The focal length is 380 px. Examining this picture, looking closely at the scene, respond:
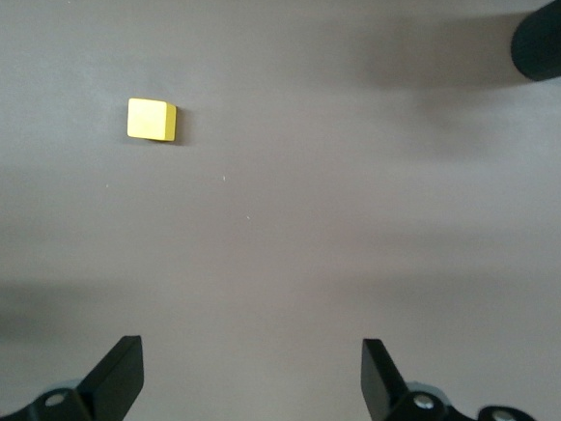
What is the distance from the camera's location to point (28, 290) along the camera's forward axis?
1.892 ft

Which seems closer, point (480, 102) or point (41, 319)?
point (480, 102)

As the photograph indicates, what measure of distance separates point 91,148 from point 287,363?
0.446m

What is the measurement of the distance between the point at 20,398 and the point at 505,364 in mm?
794

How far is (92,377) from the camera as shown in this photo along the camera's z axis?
119 mm

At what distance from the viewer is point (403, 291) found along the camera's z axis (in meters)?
0.579

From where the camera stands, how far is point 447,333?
1.938 feet

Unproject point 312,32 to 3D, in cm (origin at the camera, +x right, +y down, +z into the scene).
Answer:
(4.4, -24.7, 51.7)

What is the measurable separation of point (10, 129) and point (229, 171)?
0.322 meters

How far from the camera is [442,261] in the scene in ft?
1.874

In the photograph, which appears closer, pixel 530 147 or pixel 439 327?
pixel 530 147

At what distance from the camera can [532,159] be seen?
0.546 meters

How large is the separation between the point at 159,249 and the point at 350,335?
0.327 metres

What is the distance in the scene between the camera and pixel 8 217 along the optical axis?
1.830 feet

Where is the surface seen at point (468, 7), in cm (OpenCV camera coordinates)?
(26.0, -28.1, 51.2)

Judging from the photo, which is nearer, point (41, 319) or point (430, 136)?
point (430, 136)

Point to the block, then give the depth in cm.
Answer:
(151,121), 48.3 cm

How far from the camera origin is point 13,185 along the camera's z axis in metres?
0.550
